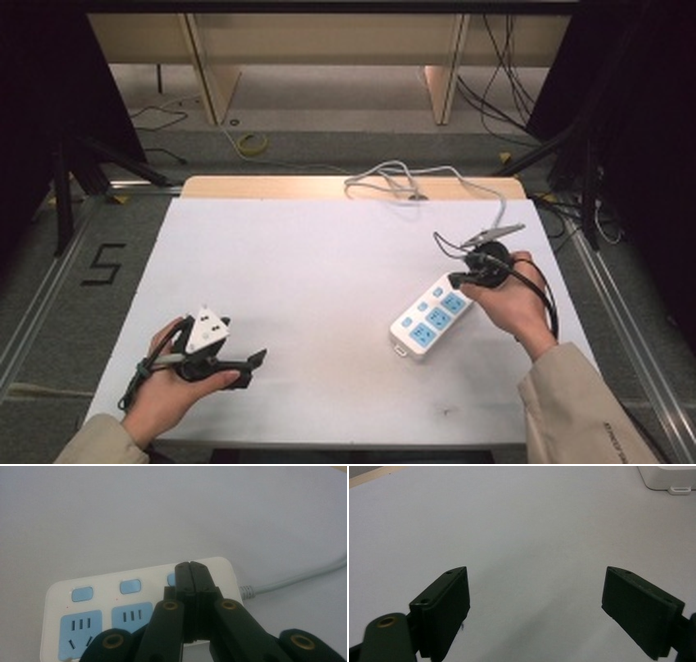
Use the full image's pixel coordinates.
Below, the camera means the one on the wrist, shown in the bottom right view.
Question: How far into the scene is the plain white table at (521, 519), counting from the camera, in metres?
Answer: 0.224

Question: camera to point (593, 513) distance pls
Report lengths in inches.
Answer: 8.7

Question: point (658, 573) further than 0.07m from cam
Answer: Yep.

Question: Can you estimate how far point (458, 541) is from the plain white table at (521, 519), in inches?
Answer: 3.2

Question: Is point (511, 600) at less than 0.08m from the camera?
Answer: Nope.

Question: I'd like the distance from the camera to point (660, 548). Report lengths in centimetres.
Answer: 18.4

